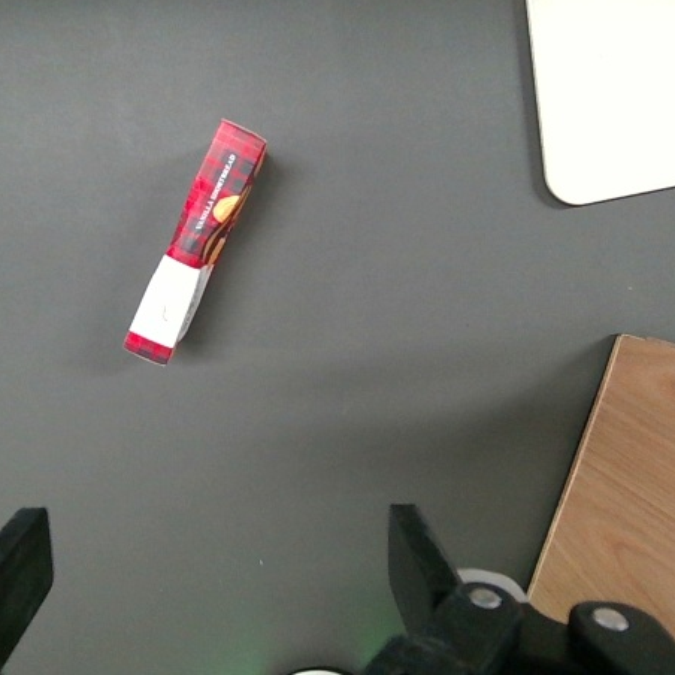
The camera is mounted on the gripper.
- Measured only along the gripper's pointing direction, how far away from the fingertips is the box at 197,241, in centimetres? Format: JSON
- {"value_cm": 33.5}
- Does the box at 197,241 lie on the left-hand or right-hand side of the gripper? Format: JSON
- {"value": "left"}
